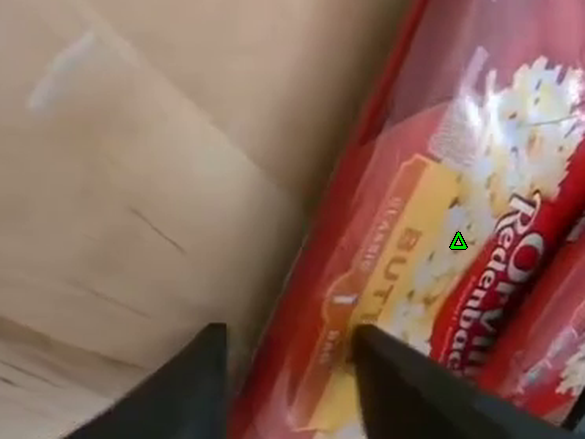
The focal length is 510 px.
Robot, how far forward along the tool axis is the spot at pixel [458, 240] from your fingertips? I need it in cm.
0.6
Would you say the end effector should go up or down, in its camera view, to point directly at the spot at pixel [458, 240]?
up
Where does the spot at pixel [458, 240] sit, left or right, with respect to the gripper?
right
